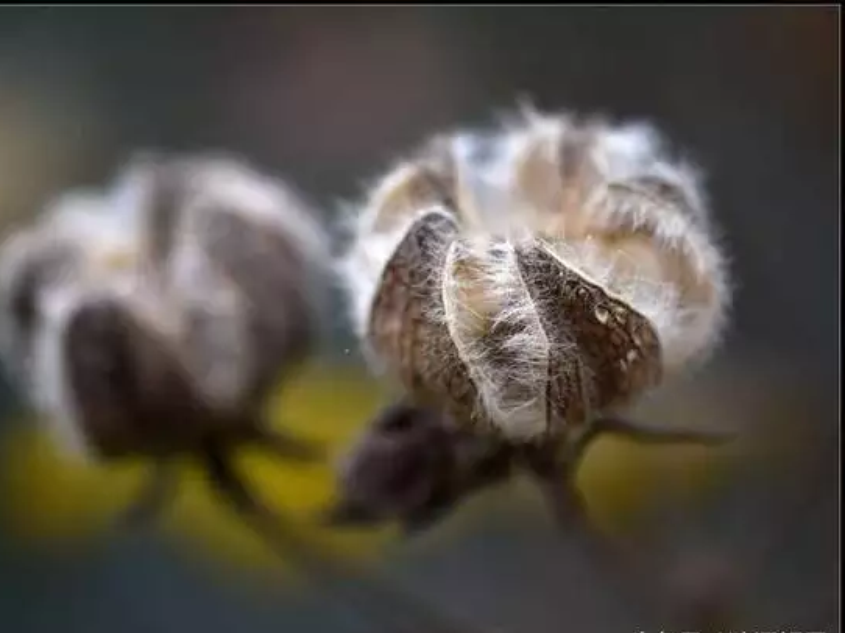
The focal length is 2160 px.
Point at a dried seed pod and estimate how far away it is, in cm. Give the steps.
Location: (537, 275)
Edges: (353, 297), (721, 253)
Apparent size = √((721 − 353)² + (297 − 253)²) = 371 px
Actual size ≈ 2.2 cm
Depth = focal length × actual size / apparent size = 2160 × 2.2 / 371 = 12.8 cm
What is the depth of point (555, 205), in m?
0.13
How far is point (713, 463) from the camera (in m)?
0.18
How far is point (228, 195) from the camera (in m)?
0.16
